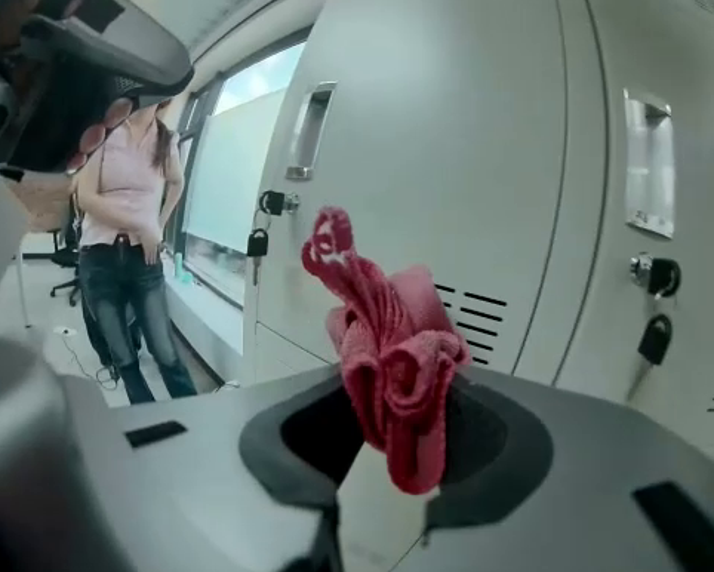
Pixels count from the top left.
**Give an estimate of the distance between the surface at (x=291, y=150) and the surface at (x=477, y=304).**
22.9 cm

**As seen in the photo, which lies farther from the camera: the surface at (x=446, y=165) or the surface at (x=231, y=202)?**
That would be the surface at (x=231, y=202).

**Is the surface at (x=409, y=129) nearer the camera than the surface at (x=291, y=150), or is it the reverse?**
The surface at (x=409, y=129), by the look of it.

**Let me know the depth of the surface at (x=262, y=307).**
That's 25.6 cm.

